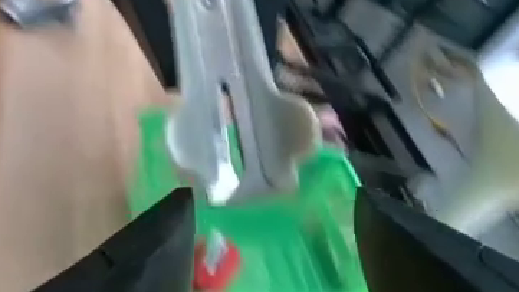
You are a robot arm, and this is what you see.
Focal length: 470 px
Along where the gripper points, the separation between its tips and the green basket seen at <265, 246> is 15.8 cm.
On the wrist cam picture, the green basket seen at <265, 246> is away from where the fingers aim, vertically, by 12.2 cm down.
